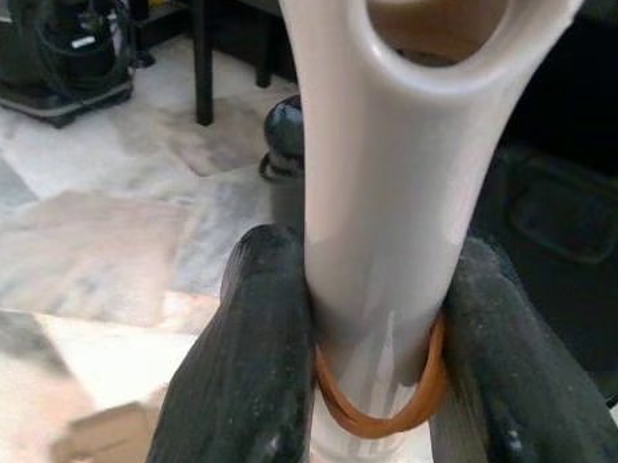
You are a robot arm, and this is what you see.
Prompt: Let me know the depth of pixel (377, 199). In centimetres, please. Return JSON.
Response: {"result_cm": 6.2}

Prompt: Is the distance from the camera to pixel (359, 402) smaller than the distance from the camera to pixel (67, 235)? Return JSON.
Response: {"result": true}

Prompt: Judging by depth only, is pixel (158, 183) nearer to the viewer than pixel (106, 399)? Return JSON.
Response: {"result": false}

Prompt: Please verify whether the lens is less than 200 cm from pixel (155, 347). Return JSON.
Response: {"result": true}

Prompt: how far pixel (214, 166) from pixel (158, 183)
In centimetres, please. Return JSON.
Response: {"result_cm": 13.7}

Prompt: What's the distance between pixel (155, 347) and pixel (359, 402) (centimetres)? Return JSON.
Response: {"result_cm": 89.6}

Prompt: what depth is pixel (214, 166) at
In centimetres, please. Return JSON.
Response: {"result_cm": 126.4}

